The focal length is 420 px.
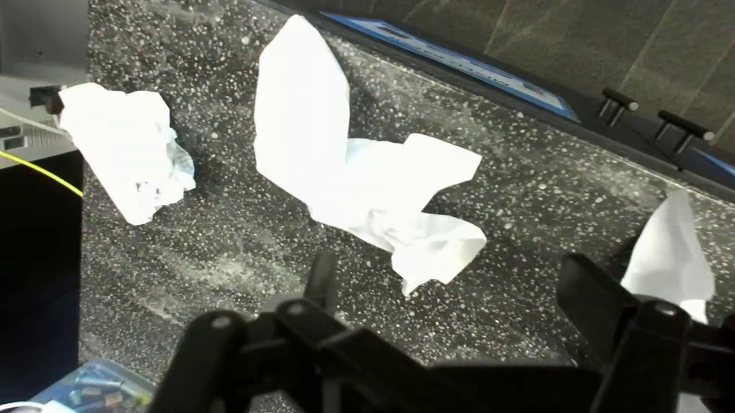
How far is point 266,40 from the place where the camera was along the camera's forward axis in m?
0.272

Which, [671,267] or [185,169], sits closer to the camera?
[671,267]

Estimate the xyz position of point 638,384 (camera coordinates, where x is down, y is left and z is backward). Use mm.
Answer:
(33, -50, -79)

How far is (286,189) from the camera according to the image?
280 millimetres

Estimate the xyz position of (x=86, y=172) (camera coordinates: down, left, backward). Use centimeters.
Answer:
(-3.2, 24.2, -36.1)

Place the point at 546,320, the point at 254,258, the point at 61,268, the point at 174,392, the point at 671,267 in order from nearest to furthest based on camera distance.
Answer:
1. the point at 174,392
2. the point at 671,267
3. the point at 546,320
4. the point at 254,258
5. the point at 61,268

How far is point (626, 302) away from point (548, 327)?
0.561 feet

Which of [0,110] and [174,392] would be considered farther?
[0,110]

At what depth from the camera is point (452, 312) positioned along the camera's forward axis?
0.985 ft

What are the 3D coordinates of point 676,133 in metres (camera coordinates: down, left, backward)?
(-0.112, -0.454, -0.624)

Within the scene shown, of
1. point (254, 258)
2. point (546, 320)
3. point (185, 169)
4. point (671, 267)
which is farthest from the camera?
point (254, 258)

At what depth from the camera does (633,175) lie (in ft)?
0.765

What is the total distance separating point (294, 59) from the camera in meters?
0.251

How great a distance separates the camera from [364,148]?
25.9cm

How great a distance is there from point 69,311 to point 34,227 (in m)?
0.162

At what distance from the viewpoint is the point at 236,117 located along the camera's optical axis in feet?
0.982

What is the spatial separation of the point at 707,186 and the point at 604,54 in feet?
2.760

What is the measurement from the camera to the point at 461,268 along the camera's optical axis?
0.912 feet

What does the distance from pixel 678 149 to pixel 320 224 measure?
43.4 cm

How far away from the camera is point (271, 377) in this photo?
11.2 cm

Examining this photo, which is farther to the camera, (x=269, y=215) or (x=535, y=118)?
(x=269, y=215)

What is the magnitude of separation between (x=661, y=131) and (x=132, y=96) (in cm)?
60.2

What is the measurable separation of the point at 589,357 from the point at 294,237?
0.725 feet
